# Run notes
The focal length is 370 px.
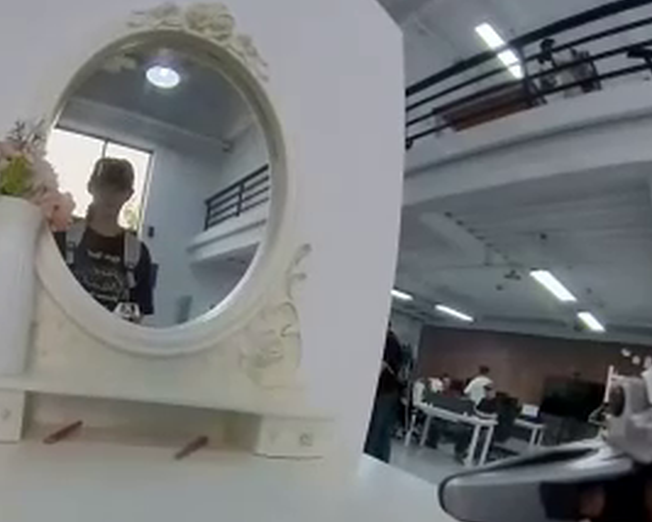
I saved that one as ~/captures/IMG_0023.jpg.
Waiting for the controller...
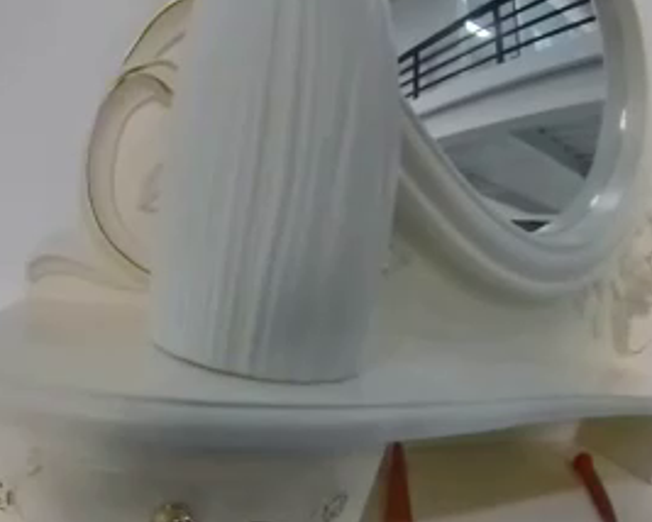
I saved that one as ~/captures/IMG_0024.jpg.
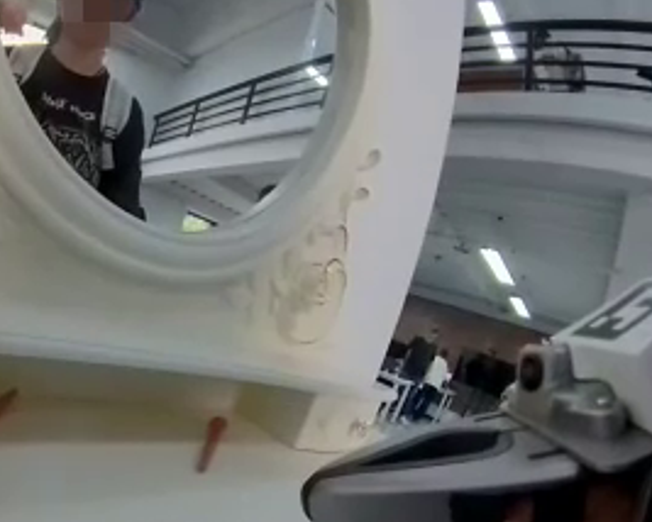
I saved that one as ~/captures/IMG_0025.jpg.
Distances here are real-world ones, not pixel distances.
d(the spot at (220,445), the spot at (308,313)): 24 centimeters
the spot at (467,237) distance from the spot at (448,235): 24 centimeters
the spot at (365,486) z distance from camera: 12 centimeters
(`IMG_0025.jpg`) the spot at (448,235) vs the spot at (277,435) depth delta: 460 centimeters
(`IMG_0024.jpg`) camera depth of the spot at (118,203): 19 centimeters
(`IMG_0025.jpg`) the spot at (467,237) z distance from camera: 496 centimeters
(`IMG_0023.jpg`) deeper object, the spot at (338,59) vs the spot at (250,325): The spot at (338,59)
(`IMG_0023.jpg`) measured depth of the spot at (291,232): 77 centimeters
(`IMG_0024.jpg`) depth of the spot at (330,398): 11 centimeters
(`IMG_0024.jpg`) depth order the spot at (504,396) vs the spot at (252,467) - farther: The spot at (504,396)
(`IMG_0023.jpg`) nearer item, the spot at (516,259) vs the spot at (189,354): The spot at (189,354)
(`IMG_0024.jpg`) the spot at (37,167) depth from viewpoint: 18 centimeters
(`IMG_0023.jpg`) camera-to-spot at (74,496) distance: 25 centimeters
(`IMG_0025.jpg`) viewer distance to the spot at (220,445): 32 centimeters
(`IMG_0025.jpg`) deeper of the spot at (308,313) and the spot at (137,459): The spot at (308,313)
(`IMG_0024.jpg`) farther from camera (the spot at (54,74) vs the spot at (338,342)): The spot at (54,74)
